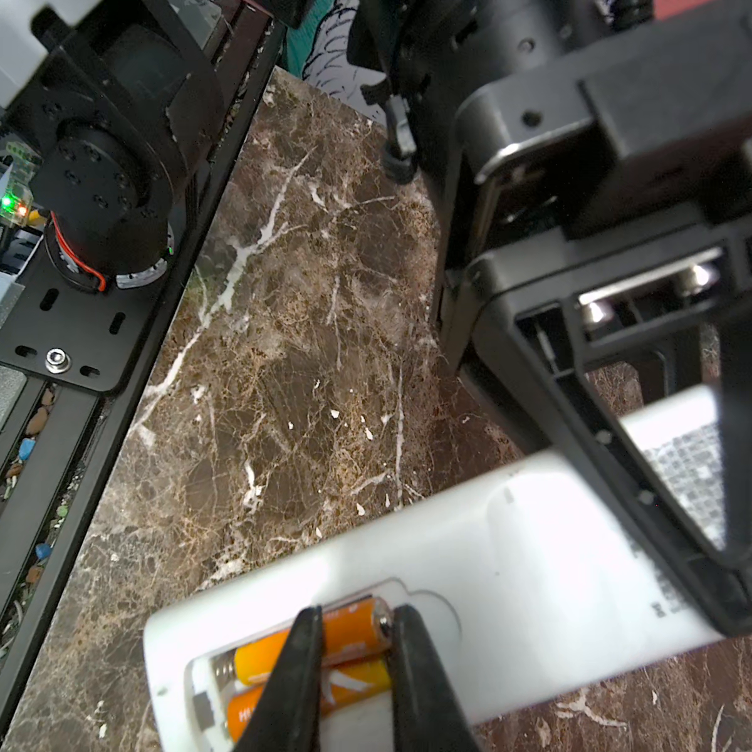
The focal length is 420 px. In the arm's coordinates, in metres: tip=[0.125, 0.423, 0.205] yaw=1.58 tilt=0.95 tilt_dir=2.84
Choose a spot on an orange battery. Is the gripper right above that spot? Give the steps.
Orange battery: pixel (352, 682)
Going straight down, the gripper lands at: (341, 628)
Gap right in the image ≈ 0.005 m
Gap up in the image ≈ -0.011 m
Image right, in the arm's axes = (cos(yaw), sin(yaw)) = (cos(1.58), sin(1.58)) = (-0.009, 1.000)
Image up, in the arm's axes = (-sin(yaw), cos(yaw)) = (-1.000, -0.009)
Move = gap right · image right + gap up · image up = 0.005 · (-0.009, 1.000) + (-0.011) · (-1.000, -0.009) = (0.011, 0.005) m
New position = tip + move = (0.125, 0.423) + (0.011, 0.005) = (0.136, 0.428) m
Length of the move = √(0.011² + 0.005²) = 0.012 m
Lined up (within 0.02 m)? 0.012 < 0.02, so yes
